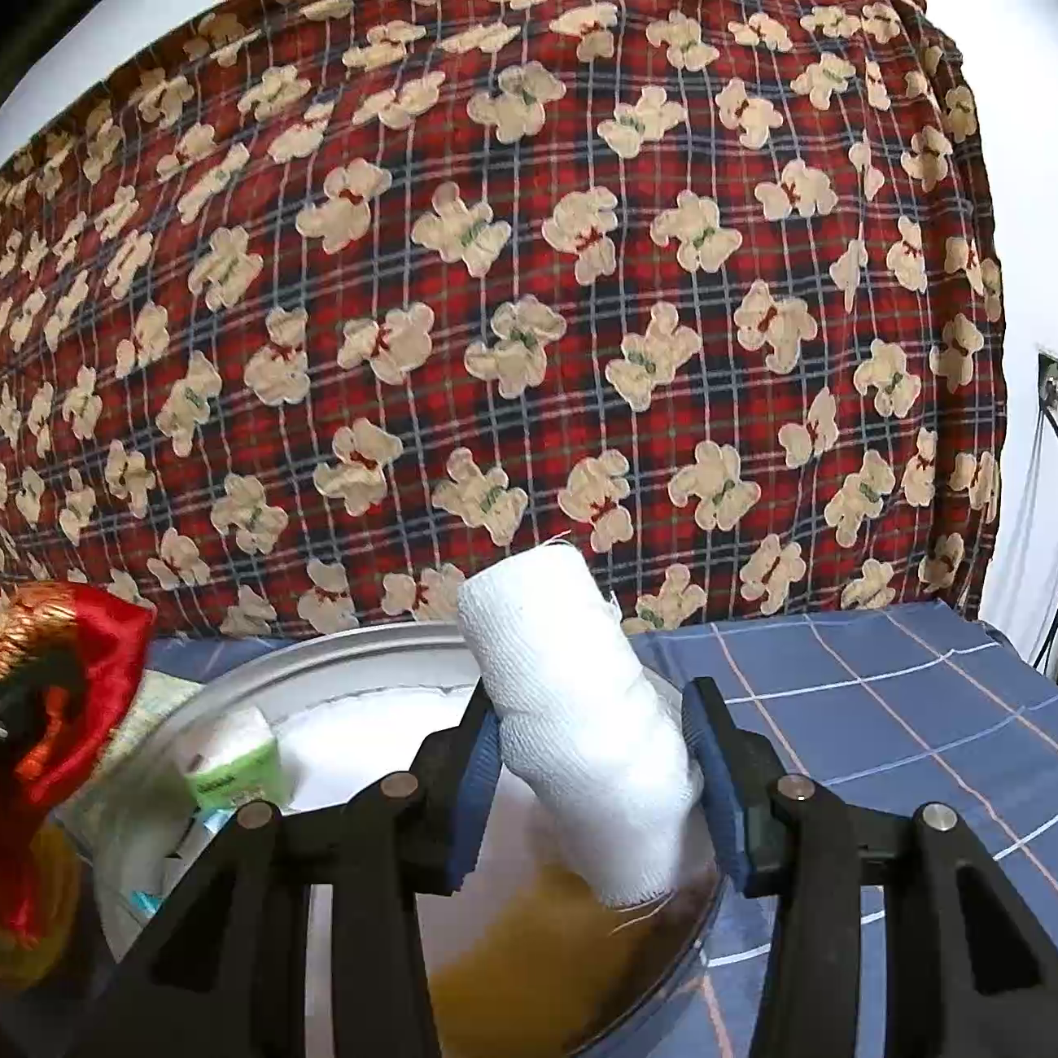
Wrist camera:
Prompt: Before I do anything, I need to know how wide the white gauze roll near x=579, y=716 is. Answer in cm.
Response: Roughly 3 cm.

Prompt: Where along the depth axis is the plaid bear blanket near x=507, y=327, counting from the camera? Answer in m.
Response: Roughly 0.33 m.

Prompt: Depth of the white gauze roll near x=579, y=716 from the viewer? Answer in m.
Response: I'd estimate 0.09 m.

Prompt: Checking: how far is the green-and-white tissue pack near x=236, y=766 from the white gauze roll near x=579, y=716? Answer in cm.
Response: 17 cm or so.

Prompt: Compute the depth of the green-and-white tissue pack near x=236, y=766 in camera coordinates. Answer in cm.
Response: 16 cm.

